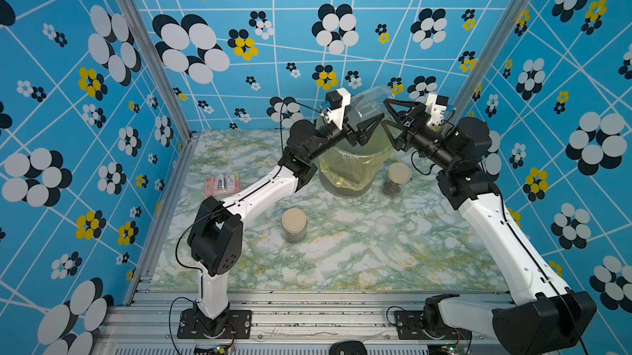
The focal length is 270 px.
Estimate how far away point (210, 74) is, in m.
1.033
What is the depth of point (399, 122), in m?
0.569
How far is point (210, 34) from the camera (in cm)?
91.2
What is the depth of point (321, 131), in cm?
64.0
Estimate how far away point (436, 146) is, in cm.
58.3
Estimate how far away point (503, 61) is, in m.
0.897
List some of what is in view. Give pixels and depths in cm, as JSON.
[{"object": "pink card package", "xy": [223, 184], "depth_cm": 103.0}]
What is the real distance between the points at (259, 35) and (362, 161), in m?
0.557
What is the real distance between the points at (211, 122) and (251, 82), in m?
0.297
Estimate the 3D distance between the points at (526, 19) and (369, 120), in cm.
65.7
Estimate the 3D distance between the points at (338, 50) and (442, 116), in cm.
48.6
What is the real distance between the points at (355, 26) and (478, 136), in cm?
59.2
